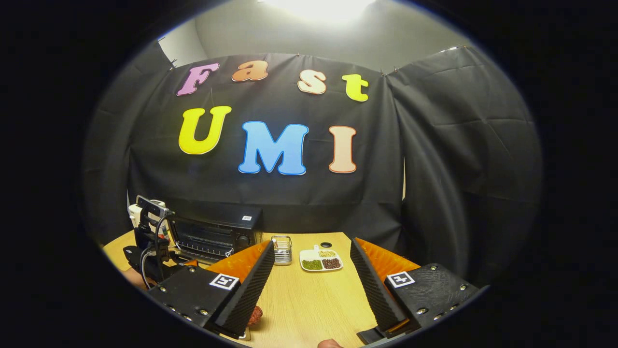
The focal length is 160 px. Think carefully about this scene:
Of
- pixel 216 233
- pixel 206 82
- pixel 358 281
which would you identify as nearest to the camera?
pixel 358 281

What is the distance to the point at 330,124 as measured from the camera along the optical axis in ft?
2.597

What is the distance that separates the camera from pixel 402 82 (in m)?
0.775

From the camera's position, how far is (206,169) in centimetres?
67.4

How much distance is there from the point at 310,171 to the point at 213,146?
0.532m

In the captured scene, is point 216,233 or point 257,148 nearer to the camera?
point 216,233

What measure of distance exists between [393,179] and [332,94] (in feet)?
2.234

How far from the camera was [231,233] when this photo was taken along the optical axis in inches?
15.54

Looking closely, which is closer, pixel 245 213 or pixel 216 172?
pixel 245 213

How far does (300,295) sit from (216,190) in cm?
66.1

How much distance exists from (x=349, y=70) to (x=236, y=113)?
85.1cm

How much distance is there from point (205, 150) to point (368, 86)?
112.1 cm

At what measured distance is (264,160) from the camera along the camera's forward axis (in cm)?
72.6

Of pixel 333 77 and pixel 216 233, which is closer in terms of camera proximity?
pixel 216 233

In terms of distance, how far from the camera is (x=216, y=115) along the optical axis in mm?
664

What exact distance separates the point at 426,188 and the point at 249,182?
0.921 meters

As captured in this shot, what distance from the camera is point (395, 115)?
841 mm

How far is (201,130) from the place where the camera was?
0.647 metres

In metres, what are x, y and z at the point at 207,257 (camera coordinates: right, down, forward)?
(-0.364, 0.318, 0.385)

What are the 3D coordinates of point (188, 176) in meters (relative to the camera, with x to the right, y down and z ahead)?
(-0.665, -0.009, 0.647)

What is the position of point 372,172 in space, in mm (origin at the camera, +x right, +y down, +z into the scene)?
(350, -34, 827)

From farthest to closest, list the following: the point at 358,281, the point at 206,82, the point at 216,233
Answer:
the point at 206,82
the point at 216,233
the point at 358,281

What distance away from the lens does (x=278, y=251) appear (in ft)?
1.585
